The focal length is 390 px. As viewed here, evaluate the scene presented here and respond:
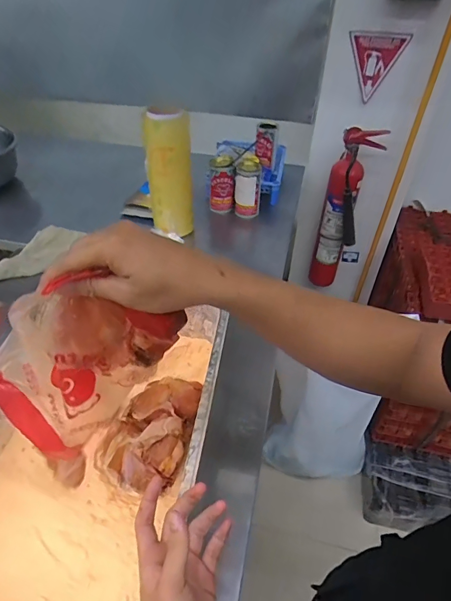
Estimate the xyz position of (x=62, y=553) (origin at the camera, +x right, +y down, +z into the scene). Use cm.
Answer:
(-20.9, 32.4, 50.4)

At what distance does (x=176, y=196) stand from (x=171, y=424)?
63.2cm

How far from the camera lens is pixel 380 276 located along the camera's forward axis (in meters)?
1.837

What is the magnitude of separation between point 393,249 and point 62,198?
1364mm

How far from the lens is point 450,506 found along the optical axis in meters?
1.276

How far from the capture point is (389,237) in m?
1.712

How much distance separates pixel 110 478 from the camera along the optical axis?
57.4cm

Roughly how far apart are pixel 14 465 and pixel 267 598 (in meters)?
0.981

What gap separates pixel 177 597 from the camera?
320 mm

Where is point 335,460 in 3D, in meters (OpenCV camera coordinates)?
(0.387, 0.562, 1.381)

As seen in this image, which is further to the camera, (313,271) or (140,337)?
(313,271)

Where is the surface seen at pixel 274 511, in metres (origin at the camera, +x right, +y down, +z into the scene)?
(0.178, 0.762, 1.420)

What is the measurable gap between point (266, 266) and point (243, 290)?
1.028m

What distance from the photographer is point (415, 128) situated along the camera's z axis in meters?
1.296

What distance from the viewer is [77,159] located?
1.273m

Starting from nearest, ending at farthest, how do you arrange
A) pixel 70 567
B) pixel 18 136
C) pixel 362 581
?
pixel 362 581 < pixel 70 567 < pixel 18 136

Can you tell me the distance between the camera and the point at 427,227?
1.656 meters

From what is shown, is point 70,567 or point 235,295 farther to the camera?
point 70,567

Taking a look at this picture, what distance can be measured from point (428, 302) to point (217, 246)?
26.35 inches

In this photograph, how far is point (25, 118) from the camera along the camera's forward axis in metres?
1.234

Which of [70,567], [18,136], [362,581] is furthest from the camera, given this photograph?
[18,136]

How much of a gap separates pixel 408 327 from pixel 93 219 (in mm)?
1194

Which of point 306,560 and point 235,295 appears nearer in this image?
point 235,295
